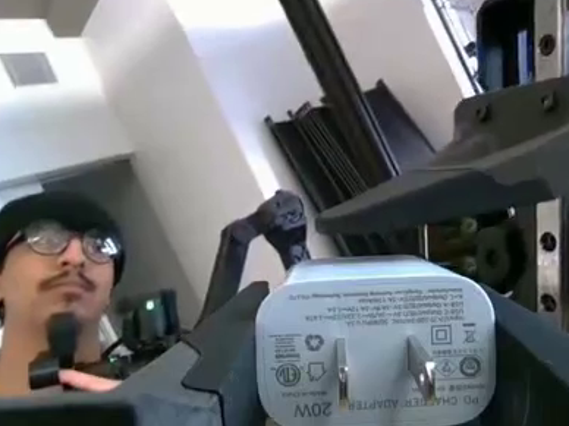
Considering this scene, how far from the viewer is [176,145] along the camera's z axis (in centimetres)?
293.3

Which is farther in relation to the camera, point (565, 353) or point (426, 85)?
point (426, 85)

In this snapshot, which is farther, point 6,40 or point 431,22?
point 6,40

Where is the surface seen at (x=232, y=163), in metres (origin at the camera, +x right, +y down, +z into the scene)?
(-0.277, -0.272, 2.679)

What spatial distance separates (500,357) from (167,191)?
3.076m

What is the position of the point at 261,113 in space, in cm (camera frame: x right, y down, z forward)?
(-12.1, -56.7, 277.1)

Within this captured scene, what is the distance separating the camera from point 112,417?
4.1 cm

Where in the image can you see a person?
(49, 277)

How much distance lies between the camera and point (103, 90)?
3.208m

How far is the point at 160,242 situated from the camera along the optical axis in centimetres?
316.7

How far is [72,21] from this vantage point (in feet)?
10.623

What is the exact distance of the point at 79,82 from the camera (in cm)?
312.8

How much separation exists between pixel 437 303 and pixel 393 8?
9.716ft

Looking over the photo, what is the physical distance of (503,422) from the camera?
0.274 feet

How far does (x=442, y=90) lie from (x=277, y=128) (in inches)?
37.75

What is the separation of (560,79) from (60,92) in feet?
10.773

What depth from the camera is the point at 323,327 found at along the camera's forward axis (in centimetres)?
8.4
